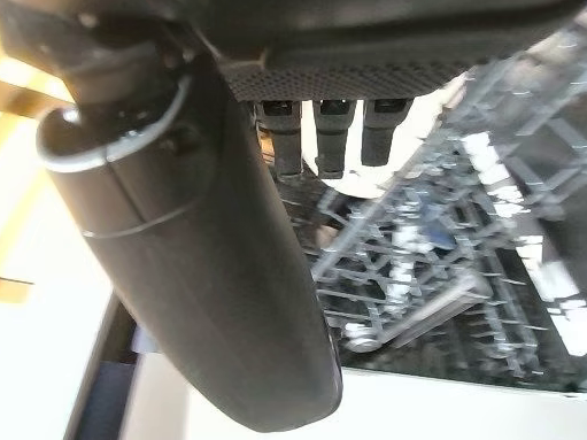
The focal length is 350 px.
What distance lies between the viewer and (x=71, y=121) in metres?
0.053

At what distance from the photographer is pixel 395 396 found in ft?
1.077

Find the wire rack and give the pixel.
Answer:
(452, 265)

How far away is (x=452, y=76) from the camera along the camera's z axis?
0.216ft

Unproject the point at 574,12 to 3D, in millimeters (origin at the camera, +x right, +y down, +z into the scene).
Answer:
(38, -28, 48)

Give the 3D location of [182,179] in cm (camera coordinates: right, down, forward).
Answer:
(-1.7, -0.6, 5.2)

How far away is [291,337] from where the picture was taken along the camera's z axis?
0.075 metres

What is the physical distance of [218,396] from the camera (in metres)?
0.080

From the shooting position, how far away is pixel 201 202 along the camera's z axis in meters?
0.055

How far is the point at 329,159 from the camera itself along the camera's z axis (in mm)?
182

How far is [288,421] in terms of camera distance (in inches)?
3.49

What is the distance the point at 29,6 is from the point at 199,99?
22 mm

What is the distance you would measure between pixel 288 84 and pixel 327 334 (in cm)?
6.0

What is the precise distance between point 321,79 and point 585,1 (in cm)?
3.8
